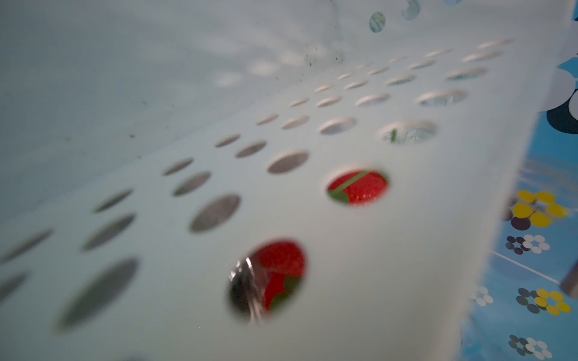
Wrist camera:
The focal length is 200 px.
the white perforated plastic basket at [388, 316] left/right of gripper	Right
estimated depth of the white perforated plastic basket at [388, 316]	1.1 in
